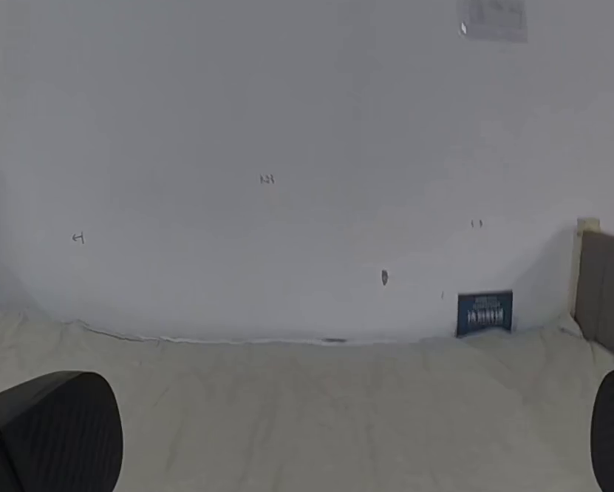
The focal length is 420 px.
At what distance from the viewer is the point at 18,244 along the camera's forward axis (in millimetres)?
1291

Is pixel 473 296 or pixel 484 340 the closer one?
pixel 484 340

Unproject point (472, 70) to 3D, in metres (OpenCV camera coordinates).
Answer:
(0.476, -0.499, 1.071)

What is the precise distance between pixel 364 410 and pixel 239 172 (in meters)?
0.718

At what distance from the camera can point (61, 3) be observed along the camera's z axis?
3.710 ft

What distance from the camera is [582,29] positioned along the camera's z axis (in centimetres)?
100.7

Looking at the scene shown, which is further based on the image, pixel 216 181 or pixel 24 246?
pixel 24 246

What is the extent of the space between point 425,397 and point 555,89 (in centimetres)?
96.2

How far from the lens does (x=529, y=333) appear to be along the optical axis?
3.606 feet

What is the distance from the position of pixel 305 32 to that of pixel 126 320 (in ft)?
3.437

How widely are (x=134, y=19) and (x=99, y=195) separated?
0.561 metres

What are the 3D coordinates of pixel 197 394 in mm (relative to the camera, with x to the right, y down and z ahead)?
(-241, 328, 880)

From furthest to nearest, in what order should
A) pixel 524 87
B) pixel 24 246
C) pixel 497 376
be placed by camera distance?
pixel 24 246 → pixel 524 87 → pixel 497 376

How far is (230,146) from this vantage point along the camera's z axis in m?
1.168

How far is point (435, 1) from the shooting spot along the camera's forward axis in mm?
1041

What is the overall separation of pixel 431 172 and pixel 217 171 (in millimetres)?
614

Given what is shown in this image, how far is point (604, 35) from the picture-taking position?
1.002 meters

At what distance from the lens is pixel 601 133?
1.065 metres

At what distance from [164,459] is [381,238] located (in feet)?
2.626

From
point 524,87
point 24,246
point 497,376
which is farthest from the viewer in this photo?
point 24,246

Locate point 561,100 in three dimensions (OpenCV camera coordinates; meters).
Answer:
(0.772, -0.423, 1.060)

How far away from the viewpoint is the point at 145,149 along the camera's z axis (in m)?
1.191

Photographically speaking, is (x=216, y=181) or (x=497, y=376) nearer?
(x=497, y=376)
